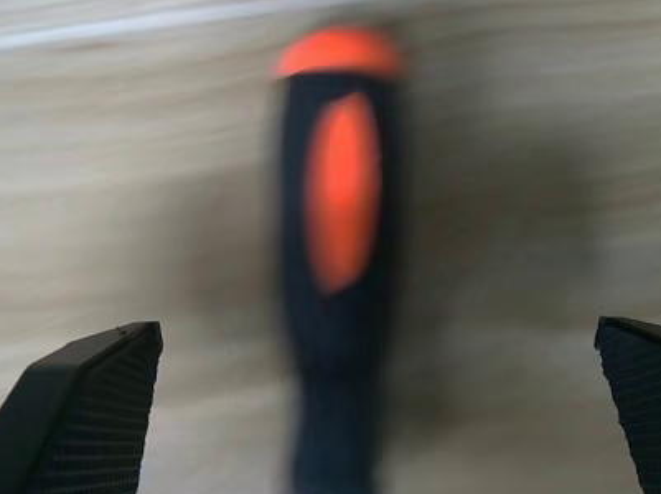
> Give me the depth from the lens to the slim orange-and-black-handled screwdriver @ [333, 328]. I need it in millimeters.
Looks like 118 mm.
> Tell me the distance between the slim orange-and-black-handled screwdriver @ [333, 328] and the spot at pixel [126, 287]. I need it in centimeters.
They're about 4.8 cm apart.
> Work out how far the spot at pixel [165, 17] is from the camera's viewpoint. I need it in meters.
The depth is 0.147 m.
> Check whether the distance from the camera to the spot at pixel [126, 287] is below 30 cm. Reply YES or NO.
YES.
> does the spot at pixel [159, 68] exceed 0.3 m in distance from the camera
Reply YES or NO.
NO.
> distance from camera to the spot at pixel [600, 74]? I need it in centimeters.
About 14.2 cm.
